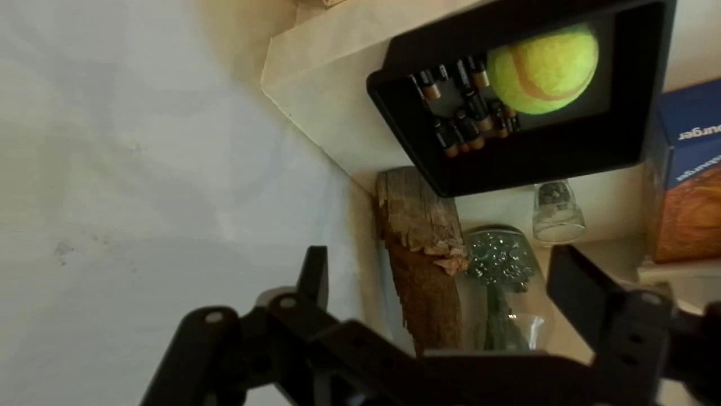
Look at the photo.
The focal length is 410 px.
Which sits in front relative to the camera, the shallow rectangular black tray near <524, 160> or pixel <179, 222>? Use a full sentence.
Of pixel <179, 222> and the shallow rectangular black tray near <524, 160>, the one nearer the lens is pixel <179, 222>.

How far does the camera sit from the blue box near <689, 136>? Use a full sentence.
From where the picture was taken, the blue box near <689, 136> is about 302 mm away.

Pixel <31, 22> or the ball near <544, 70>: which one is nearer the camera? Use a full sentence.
Of pixel <31, 22> and the ball near <544, 70>, the camera is closer to pixel <31, 22>.

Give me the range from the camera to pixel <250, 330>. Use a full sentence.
The camera is separated from pixel <250, 330> by 111 mm.

